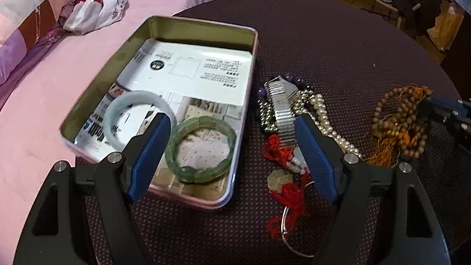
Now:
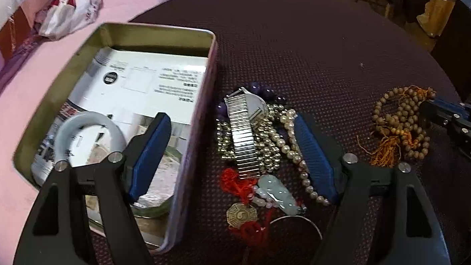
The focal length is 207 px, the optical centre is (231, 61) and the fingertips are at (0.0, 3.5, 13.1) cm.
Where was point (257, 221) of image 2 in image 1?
[293, 184]
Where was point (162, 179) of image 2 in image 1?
[210, 149]
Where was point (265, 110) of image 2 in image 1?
[298, 94]
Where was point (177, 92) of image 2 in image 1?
[221, 79]
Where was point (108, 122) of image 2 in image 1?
[159, 101]
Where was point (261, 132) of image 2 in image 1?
[296, 110]
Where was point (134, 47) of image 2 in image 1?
[178, 40]
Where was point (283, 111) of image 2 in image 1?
[312, 95]
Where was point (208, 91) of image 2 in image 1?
[253, 77]
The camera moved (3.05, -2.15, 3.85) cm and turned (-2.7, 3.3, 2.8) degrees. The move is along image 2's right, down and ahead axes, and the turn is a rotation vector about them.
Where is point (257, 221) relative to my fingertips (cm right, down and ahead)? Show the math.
Match in image 1: (293, 184)
Lens distortion: too large to triangulate
Estimated depth ≈ 12.1 cm
Right of the camera ≈ 2.0 cm
Down from the camera ≈ 12.1 cm
Offset = (right, down, depth) - fingertips = (2.0, 12.1, 12.1) - (0.0, 3.5, 13.1) = (2.0, 8.6, -1.0) cm
Would the fingertips close on that exact spot? no
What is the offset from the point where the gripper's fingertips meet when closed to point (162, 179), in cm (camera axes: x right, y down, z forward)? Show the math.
Match in image 1: (210, 149)
Lens distortion: too large to triangulate
Estimated depth ≈ 14.1 cm
Right of the camera ≈ -5.6 cm
Down from the camera ≈ 9.5 cm
Offset = (right, down, depth) - fingertips = (-5.6, 9.5, 14.1) - (0.0, 3.5, 13.1) = (-5.6, 6.0, 1.0) cm
Would the fingertips close on that exact spot? no
